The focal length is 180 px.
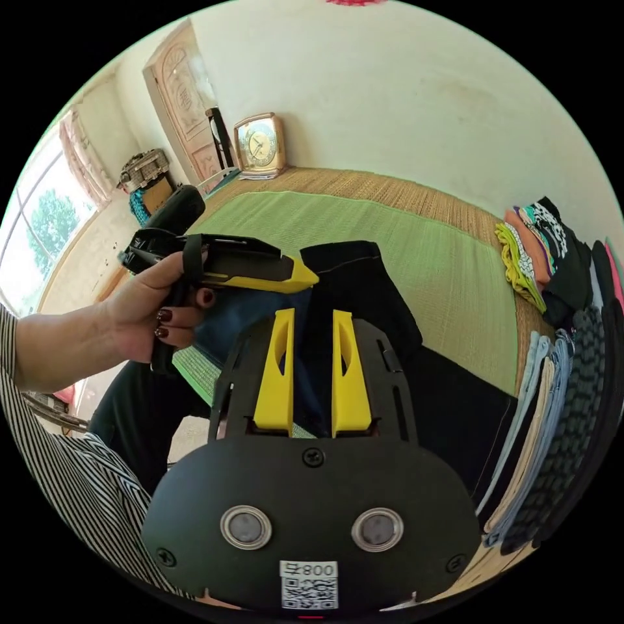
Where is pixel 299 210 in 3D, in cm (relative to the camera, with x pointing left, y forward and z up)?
(5.3, 55.0, 35.3)

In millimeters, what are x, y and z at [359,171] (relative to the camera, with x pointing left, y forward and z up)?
(-198, 660, 656)

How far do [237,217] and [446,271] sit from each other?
0.716 metres

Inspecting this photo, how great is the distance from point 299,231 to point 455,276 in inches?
16.94

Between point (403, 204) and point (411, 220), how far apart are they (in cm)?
10.2

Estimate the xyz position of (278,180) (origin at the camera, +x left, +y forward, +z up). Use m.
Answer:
(0.179, 0.733, 0.663)

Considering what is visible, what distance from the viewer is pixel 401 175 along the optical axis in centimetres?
58.5

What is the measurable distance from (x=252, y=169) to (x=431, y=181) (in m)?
0.945

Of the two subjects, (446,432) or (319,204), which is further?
(319,204)

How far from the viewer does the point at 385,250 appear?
1.344 ft

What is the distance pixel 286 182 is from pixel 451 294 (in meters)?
0.795

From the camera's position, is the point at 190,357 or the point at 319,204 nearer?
the point at 190,357

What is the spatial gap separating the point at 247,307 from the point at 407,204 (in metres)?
0.592

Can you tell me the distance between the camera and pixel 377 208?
0.496m

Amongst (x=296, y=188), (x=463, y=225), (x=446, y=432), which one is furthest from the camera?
(x=296, y=188)

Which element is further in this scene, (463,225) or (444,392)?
(463,225)

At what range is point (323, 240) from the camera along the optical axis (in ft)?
1.494

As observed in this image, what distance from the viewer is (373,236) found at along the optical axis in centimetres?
43.9

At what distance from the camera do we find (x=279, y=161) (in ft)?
2.421

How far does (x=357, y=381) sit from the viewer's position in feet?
0.244

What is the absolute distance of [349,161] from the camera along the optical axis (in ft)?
2.127

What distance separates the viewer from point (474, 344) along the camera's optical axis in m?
0.272

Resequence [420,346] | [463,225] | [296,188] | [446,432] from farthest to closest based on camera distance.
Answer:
[296,188], [463,225], [420,346], [446,432]
